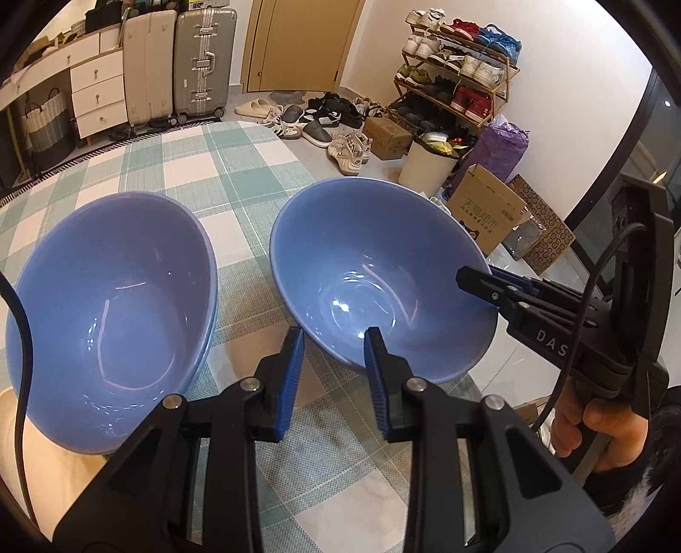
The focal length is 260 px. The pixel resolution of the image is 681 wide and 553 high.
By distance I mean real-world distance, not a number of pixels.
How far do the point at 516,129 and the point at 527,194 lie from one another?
458mm

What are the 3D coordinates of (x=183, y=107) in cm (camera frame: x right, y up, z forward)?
(-111.0, 116.8, 141.1)

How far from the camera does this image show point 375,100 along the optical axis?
2.265 metres

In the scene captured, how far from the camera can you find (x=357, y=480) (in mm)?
175

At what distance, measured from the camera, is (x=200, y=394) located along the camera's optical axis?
19.0 centimetres

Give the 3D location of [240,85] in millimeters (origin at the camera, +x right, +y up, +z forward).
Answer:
(-948, 1812, 2027)

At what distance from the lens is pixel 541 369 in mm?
924

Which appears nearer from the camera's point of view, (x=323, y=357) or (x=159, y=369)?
(x=159, y=369)

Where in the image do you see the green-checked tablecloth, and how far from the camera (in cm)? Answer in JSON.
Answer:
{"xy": [191, 170], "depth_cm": 36.9}

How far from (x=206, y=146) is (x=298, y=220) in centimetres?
35.0

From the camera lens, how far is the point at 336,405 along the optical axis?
21.9 cm

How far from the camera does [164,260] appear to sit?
0.628 feet

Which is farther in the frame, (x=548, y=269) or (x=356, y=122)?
(x=356, y=122)

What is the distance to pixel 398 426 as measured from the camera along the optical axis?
2.67 inches

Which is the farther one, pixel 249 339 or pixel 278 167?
pixel 278 167

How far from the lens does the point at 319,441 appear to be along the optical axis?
194mm

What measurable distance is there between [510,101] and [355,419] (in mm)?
2013

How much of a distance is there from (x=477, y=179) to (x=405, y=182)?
1.515ft

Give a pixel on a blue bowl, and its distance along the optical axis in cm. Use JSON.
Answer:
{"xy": [382, 272], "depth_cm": 27.1}
